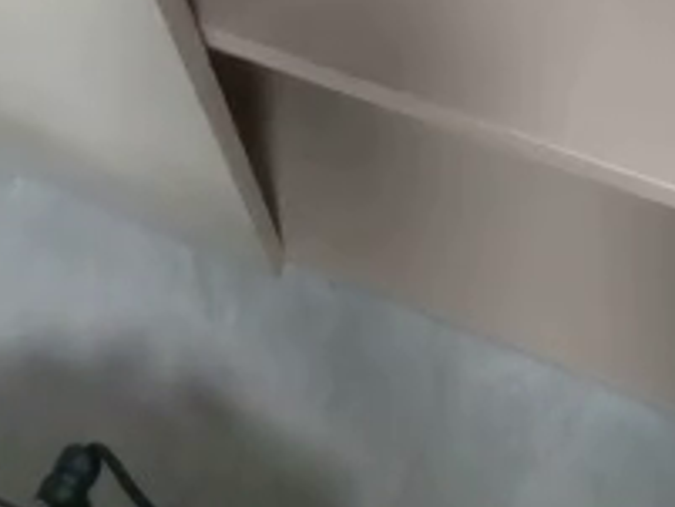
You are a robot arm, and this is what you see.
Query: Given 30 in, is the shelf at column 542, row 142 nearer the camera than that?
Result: Yes
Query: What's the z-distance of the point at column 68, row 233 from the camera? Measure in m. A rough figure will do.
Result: Around 0.86 m
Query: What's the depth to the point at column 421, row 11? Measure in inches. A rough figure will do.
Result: Around 19 in
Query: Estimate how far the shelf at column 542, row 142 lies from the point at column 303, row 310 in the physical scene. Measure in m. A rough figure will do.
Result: Around 0.38 m
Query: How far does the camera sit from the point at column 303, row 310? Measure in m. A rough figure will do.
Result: Around 0.81 m
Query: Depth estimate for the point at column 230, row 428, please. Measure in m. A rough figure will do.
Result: Around 0.81 m
